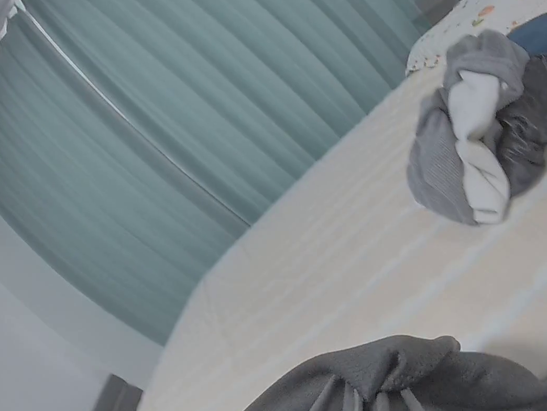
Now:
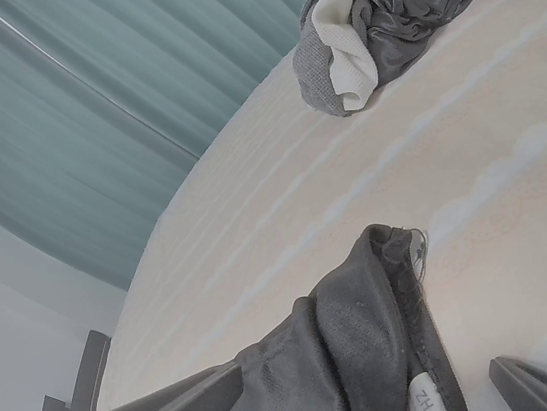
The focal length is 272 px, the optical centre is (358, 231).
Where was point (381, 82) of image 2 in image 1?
[510, 198]
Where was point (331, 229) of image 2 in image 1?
[497, 342]
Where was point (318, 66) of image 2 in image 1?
[454, 179]
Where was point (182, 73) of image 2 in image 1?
[241, 142]
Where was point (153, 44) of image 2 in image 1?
[217, 110]
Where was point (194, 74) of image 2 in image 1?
[253, 144]
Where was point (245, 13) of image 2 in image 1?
[306, 92]
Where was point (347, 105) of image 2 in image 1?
[478, 217]
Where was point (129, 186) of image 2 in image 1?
[176, 241]
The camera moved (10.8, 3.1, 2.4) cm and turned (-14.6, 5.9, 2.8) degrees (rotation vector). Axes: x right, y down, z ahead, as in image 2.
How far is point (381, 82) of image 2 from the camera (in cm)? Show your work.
In image 1: (510, 198)
Lens distortion: too large to triangulate
Estimated depth ≈ 23.9 cm
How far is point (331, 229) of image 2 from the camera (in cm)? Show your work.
In image 1: (497, 342)
Lens distortion: too large to triangulate
Estimated depth ≈ 18.8 cm
